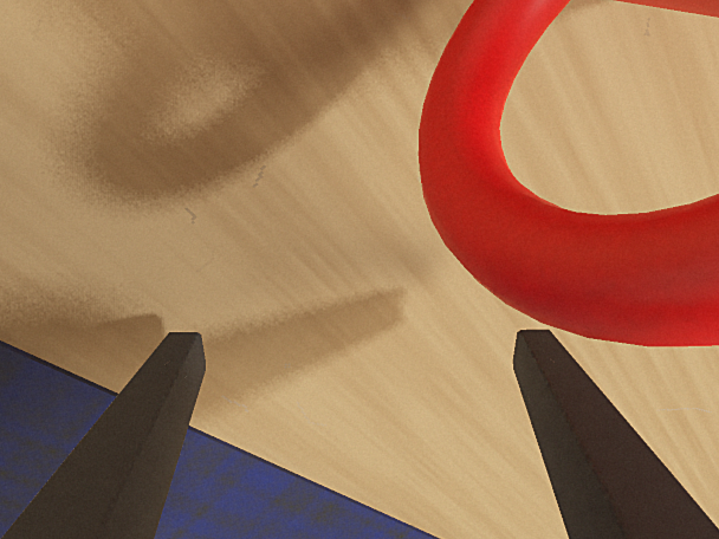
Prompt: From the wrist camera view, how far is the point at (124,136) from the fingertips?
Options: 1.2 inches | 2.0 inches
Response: 2.0 inches

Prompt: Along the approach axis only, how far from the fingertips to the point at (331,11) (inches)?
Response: 0.6 inches

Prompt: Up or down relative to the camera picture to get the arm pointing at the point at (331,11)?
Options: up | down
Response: up

